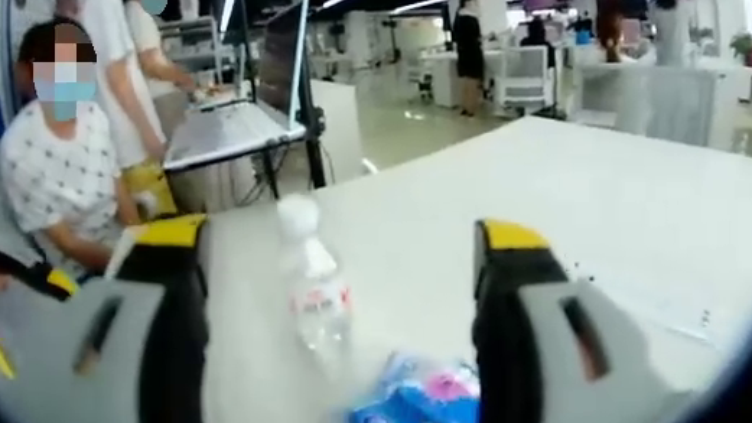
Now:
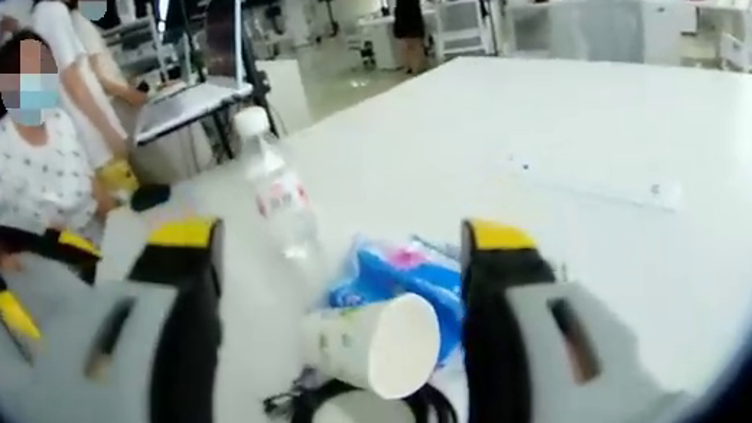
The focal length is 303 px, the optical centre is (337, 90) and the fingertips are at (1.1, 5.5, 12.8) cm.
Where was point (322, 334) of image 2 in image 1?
out of view
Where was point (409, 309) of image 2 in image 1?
out of view
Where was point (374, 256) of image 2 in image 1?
[412, 388]
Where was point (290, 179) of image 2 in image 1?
[334, 286]
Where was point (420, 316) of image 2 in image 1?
out of view
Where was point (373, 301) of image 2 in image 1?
out of view
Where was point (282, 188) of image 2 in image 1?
[322, 294]
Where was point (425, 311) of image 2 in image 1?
out of view
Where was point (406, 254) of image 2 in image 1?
[446, 382]
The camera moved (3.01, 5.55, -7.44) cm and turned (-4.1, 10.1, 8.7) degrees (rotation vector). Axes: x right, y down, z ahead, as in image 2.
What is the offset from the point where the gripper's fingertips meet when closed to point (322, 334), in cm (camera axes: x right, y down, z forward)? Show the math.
In image 1: out of view, so can't triangulate
Estimated depth ≈ 14.9 cm
Right of the camera ≈ -1.0 cm
Down from the camera ≈ 15.9 cm
From the fingertips = (right, down, depth) - fingertips = (-1.0, 15.9, 14.9) - (1.1, 5.5, 12.8) = (-2.1, 10.4, 2.1) cm
Between the fingers? no
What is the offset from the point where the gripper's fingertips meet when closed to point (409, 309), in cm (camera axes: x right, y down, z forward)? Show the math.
In image 1: out of view, so can't triangulate
Estimated depth ≈ 14.3 cm
Right of the camera ≈ 4.3 cm
Down from the camera ≈ 13.2 cm
From the fingertips = (right, down, depth) - fingertips = (4.3, 13.2, 14.3) - (1.1, 5.5, 12.8) = (3.2, 7.7, 1.5) cm
Between the fingers? no
